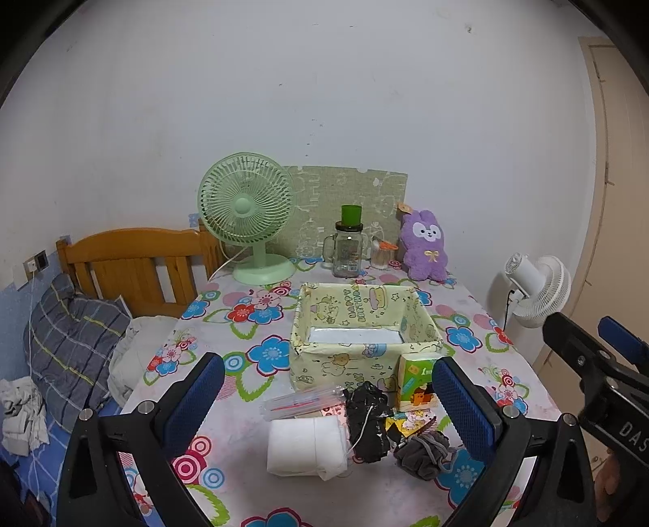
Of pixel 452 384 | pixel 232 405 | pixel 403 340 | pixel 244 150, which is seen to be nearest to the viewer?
pixel 452 384

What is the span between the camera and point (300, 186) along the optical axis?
68.6cm

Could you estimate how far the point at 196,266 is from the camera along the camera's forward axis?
77.3cm

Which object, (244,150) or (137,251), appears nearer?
(244,150)

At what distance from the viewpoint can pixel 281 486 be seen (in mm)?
204

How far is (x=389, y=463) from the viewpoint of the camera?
0.761ft

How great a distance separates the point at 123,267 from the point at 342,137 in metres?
0.908

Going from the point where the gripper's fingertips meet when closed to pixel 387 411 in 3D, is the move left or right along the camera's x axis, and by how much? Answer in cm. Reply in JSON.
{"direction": "right", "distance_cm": 6.8}

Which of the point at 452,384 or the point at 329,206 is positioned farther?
the point at 329,206

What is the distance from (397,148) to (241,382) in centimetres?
70.8

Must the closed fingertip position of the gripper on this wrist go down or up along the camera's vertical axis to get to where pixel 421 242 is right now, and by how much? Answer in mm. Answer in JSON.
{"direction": "up", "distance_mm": 147}

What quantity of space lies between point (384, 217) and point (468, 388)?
28.08 inches

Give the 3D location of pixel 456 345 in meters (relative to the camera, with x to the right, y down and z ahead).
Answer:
(0.247, 0.119, 0.421)

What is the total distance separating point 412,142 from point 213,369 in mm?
766

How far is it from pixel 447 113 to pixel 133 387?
112.2 centimetres

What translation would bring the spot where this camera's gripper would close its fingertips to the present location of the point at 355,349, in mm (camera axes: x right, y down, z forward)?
(33, 43, 153)

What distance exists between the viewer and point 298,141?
624mm

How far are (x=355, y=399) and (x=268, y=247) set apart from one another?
23.42 inches

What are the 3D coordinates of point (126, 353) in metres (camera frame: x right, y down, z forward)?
(-0.502, 0.177, 0.456)

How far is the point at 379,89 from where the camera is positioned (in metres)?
0.552

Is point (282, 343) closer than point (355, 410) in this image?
No

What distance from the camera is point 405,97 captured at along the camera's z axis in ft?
1.841

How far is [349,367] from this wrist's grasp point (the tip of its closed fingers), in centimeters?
18.6

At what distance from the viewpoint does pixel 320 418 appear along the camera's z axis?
26.5 centimetres

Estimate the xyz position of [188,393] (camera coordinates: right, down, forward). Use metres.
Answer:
(-0.051, 0.041, 0.076)

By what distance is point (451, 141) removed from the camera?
24.48 inches

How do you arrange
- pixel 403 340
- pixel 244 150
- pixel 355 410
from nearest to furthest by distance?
pixel 355 410 → pixel 403 340 → pixel 244 150
